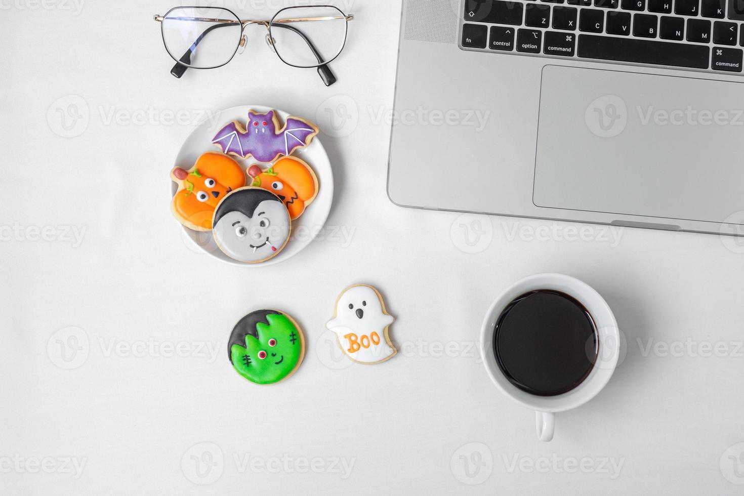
1. Looking at the white round plate, how wide is it? Round it. Spell it out.
Twelve centimetres.
2. How far into the scene is the white ghost cookie at 362,325, counting from the camera? Round it. Spell it out.
Fifty centimetres.
3. Is the white coffee cup small enough across to fit a 6 centimetres opening?
No.
4. How long is the purple bat cookie at 265,137 in reality? Round it. Spell it out.
Eight centimetres.
5. the eyeglasses at 230,36 vs the keyboard key at 642,50, which is bigger irl
The eyeglasses.
6. Please estimate how far the keyboard key at 642,50 lies from the eyeglasses at 230,36. Round it. Spell it out.
Thirty centimetres.
7. I'd like the distance from the camera to the keyboard key at 642,50. Round it. Spell it out.
Forty-nine centimetres.
8. distance the white coffee cup at 600,364 and the purple bat cookie at 265,137
Round it. Spell it out.
Twenty-eight centimetres.
